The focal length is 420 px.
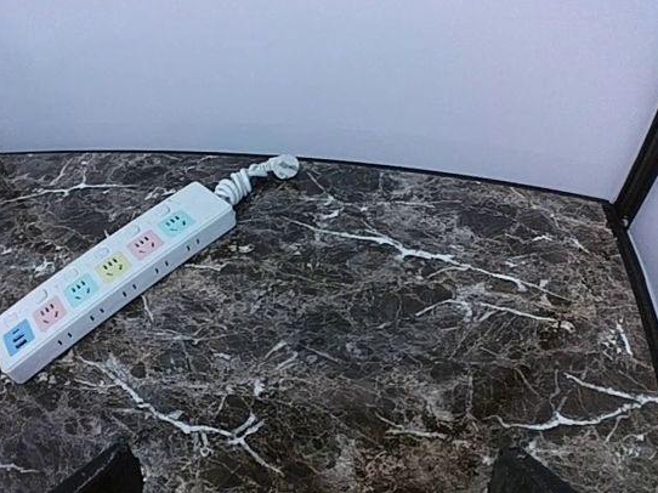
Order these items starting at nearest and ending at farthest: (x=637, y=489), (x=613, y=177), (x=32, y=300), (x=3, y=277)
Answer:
(x=637, y=489), (x=32, y=300), (x=3, y=277), (x=613, y=177)

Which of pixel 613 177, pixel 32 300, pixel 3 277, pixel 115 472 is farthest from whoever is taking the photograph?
pixel 613 177

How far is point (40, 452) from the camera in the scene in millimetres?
277

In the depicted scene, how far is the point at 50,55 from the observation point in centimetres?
51.4

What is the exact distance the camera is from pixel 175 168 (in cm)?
55.7

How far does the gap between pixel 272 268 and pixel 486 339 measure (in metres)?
0.223

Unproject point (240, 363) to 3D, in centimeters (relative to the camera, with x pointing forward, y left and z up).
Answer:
(34.9, 7.7, -10.2)

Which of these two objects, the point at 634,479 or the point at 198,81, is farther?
the point at 198,81

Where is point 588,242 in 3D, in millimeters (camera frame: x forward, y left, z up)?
(450, -322, 8)

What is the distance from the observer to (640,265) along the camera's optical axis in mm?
475

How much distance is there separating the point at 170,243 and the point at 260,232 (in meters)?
0.102

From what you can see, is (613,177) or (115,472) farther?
(613,177)

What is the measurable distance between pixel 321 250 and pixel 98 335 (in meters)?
0.249

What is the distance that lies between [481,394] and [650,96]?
1.455ft

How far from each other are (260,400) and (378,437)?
0.332 feet

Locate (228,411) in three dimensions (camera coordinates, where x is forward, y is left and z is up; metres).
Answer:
(0.318, 0.082, -0.135)

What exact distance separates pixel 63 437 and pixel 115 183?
1.208ft

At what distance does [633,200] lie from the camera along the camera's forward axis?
1.640 ft

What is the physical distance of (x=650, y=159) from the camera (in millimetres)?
449

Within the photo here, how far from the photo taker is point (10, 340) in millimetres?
322

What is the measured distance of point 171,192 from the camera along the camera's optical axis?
52.0 cm

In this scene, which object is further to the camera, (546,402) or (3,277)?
(3,277)

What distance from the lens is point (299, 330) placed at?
373mm
